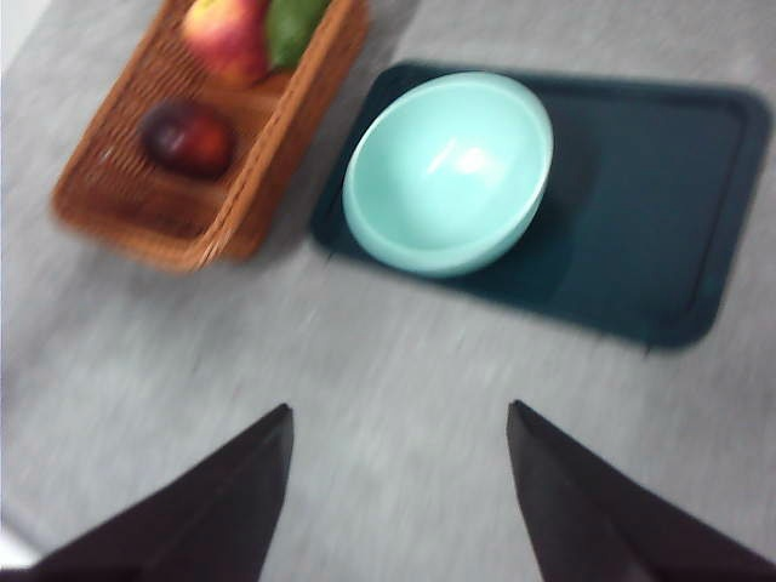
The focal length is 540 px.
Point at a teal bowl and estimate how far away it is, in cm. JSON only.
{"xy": [445, 178], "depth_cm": 36.9}
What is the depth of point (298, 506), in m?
0.333
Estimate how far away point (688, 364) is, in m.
0.284
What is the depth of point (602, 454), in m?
0.284
